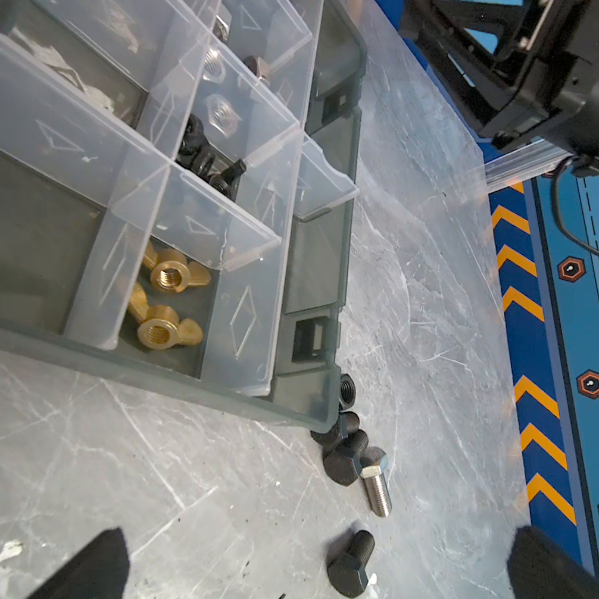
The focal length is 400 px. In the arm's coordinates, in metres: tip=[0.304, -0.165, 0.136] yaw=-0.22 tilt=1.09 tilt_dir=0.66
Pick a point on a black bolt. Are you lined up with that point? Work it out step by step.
Black bolt: pixel (349, 566)
Where the gripper would land, going straight down: (89, 508)
Offset right in the image ≈ 0.163 m
Offset up in the image ≈ -0.049 m
Image right, in the arm's axes = (cos(yaw), sin(yaw)) = (cos(-0.22), sin(-0.22)) = (0.976, -0.218)
Image up, in the arm's axes = (-sin(yaw), cos(yaw)) = (0.218, 0.976)
Move = offset right × image right + offset up × image up = 0.163 × (0.976, -0.218) + (-0.049) × (0.218, 0.976) = (0.148, -0.083) m
New position = tip + move = (0.304, -0.165) + (0.148, -0.083) = (0.452, -0.248) m
Length of the move = √(0.148² + (-0.083)²) = 0.170 m
Lined up (within 0.02 m)? 0.170 ≥ 0.02, so no
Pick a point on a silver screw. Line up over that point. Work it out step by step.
Silver screw: pixel (377, 459)
Where the gripper would land, going straight down: (89, 508)
Offset right in the image ≈ 0.193 m
Offset up in the image ≈ 0.014 m
Image right, in the arm's axes = (cos(yaw), sin(yaw)) = (cos(-0.22), sin(-0.22)) = (0.976, -0.218)
Image up, in the arm's axes = (-sin(yaw), cos(yaw)) = (0.218, 0.976)
Move = offset right × image right + offset up × image up = 0.193 × (0.976, -0.218) + 0.014 × (0.218, 0.976) = (0.191, -0.028) m
New position = tip + move = (0.304, -0.165) + (0.191, -0.028) = (0.495, -0.193) m
Length of the move = √(0.191² + (-0.028)²) = 0.193 m
Lined up to begin with (within 0.02 m)? 0.193 ≥ 0.02, so no
